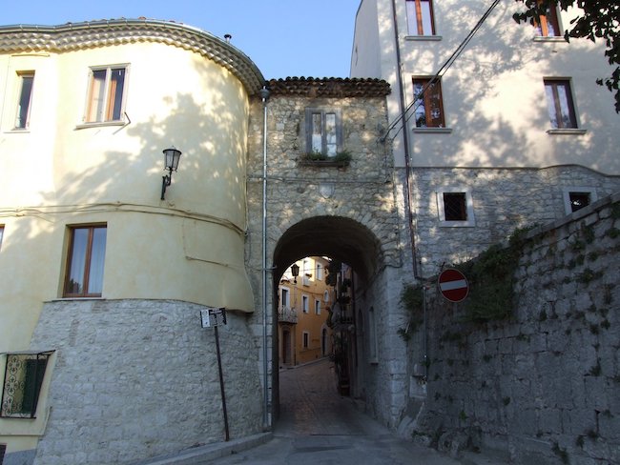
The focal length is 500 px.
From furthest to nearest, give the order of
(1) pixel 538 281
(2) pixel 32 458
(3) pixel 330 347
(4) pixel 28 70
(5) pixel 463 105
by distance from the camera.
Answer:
(3) pixel 330 347 > (5) pixel 463 105 > (4) pixel 28 70 > (2) pixel 32 458 > (1) pixel 538 281

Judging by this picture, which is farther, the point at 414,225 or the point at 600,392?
the point at 414,225

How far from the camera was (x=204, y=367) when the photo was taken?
29.4 ft

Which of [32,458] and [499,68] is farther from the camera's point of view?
[499,68]

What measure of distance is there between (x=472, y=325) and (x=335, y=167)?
17.7 feet

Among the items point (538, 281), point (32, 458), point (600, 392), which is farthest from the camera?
point (32, 458)

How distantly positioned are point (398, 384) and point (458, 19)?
9236mm

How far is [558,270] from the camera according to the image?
6.01 meters

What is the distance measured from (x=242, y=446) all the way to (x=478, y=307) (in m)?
4.83

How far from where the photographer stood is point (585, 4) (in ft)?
21.6

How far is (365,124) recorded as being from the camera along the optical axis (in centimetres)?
1234

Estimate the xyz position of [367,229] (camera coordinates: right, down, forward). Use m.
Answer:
(1.35, -0.08, 11.66)

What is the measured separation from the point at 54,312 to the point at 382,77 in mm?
9043

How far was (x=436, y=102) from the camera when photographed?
1238 cm

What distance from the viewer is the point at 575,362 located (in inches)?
219

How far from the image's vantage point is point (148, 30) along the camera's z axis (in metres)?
10.0

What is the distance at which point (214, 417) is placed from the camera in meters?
8.88

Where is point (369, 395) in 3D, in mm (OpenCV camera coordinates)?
(1701, 4667, 14227)

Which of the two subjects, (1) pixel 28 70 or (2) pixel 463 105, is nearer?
(1) pixel 28 70

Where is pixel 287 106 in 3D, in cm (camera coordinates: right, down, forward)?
(-56, -316, 1245)

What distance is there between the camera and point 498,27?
1281cm

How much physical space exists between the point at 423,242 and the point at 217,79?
19.3ft

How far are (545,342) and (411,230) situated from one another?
5.50 meters
